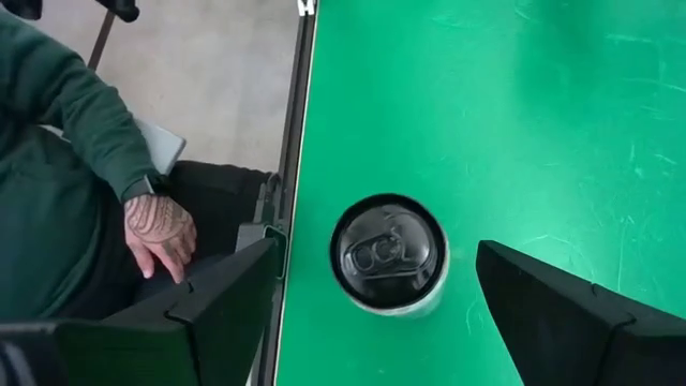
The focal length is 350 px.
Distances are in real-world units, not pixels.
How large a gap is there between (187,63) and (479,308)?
74.30 inches

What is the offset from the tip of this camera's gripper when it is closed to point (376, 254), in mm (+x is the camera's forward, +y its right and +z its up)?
(52, 3, -9)

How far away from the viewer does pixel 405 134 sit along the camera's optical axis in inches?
13.96

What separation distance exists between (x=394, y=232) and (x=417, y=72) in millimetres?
268

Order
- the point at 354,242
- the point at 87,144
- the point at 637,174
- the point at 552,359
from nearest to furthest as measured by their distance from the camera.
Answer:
the point at 552,359 → the point at 354,242 → the point at 637,174 → the point at 87,144

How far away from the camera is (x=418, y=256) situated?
0.514 feet

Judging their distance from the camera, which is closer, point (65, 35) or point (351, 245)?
point (351, 245)

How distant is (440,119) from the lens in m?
0.352

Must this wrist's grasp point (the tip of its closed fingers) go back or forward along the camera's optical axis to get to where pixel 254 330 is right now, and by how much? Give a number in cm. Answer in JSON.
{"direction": "back", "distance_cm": 2.2}

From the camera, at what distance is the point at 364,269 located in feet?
0.526

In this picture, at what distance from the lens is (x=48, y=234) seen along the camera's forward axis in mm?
469

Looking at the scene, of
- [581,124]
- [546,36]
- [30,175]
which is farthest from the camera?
[30,175]

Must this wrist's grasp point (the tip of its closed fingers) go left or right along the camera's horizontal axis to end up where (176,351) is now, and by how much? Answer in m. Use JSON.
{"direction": "left", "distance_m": 0.038}

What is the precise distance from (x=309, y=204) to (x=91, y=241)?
38.4 cm

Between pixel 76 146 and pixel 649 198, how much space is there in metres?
0.705

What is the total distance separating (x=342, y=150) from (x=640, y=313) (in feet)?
1.034

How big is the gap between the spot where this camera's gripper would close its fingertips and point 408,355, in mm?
210

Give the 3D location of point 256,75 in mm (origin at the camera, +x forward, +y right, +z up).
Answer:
(1593, -418, 543)

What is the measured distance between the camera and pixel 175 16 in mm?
1920

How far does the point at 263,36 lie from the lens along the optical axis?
66.10 inches

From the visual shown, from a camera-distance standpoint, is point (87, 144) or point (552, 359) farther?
point (87, 144)

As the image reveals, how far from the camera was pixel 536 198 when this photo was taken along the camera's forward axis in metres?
0.303

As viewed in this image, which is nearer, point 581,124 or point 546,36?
point 581,124

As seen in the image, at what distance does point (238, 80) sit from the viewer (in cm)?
161.1

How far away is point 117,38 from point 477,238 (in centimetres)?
240.8

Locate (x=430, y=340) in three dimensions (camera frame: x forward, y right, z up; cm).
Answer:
(28.2, 6.7, -11.9)

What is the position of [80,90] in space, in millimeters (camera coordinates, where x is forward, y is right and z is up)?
(529, -410, 159)
